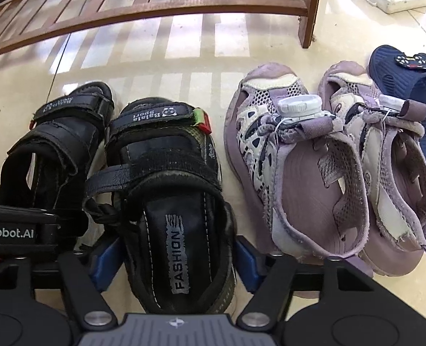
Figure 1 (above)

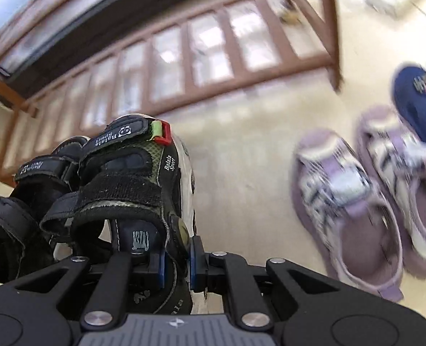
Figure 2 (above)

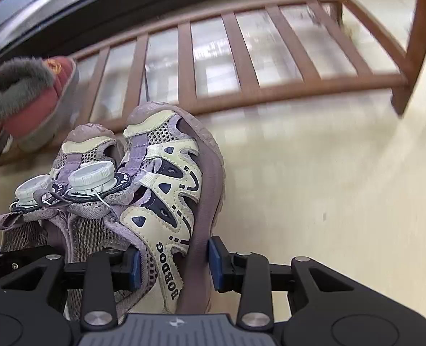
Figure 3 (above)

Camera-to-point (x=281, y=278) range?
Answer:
3.4 inches
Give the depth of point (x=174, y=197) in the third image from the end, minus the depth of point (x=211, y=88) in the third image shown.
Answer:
-9.3 inches
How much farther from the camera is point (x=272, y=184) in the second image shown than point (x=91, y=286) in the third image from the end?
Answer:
9.5 inches
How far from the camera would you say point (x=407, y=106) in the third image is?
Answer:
11.2 inches
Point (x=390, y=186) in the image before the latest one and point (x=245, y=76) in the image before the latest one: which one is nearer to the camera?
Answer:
Point (x=390, y=186) in the image before the latest one
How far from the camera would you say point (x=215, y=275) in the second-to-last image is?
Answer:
3.6 inches
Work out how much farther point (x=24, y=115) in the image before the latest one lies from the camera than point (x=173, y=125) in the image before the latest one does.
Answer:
6.5 inches
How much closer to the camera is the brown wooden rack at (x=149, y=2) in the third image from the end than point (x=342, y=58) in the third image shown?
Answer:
3.6 inches
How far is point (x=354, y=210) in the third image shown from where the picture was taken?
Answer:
9.5 inches
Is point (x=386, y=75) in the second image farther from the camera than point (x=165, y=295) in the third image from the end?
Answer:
Yes
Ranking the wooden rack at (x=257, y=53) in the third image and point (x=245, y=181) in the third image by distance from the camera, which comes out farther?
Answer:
The wooden rack at (x=257, y=53) in the third image
